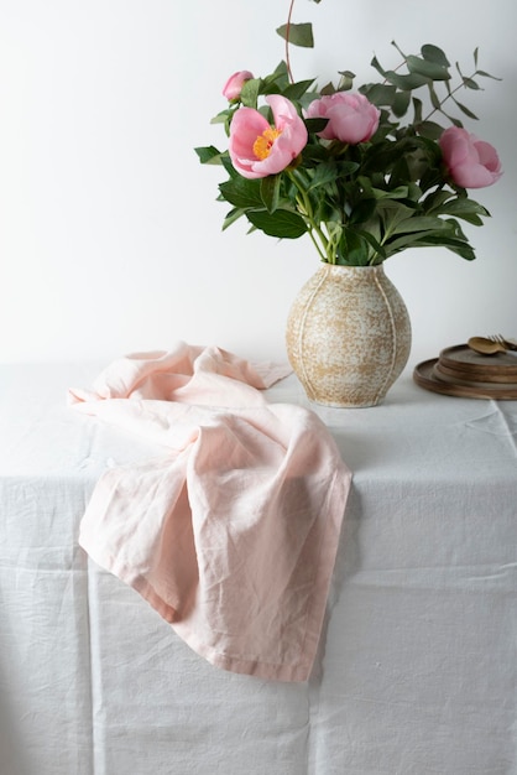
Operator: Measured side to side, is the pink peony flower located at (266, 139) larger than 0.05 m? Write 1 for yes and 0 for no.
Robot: 1
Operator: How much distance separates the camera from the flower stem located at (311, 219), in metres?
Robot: roughly 2.37 m
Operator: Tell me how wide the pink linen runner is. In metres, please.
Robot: roughly 0.48 m
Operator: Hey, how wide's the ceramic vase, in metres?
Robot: roughly 0.19 m
